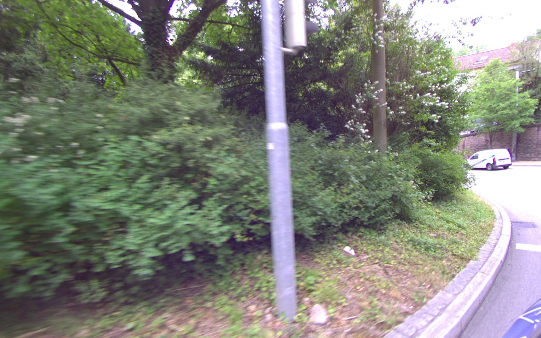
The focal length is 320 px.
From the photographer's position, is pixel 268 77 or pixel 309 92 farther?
pixel 309 92

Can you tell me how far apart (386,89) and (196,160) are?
6016 millimetres

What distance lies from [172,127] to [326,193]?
2128mm

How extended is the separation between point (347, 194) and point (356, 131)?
2.44 m

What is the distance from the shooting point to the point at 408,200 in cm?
579

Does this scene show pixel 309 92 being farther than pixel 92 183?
Yes

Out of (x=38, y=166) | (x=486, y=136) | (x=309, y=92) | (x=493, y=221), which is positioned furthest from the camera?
(x=486, y=136)

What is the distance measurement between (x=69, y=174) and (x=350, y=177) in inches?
144

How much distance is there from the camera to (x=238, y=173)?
12.1 feet

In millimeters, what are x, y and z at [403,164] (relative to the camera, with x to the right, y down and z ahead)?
(2830, -94, 6722)

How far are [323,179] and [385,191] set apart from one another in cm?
124

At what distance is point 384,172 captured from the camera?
5.69 meters

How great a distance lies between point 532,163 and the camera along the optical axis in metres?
28.2

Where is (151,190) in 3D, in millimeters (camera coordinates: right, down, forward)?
(-1127, 194, 3041)

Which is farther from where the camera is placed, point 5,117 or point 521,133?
point 521,133

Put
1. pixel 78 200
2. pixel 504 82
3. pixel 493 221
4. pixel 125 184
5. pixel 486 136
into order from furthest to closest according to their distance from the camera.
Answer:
pixel 486 136 → pixel 504 82 → pixel 493 221 → pixel 125 184 → pixel 78 200

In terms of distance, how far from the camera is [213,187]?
3099 mm

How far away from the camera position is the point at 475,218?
7.37 metres

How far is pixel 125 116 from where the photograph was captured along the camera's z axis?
3.05 meters

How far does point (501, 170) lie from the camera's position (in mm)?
26886

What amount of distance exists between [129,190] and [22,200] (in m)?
0.82

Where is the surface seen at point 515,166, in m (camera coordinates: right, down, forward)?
(21.75, -0.17, 27.91)

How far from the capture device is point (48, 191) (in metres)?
2.59
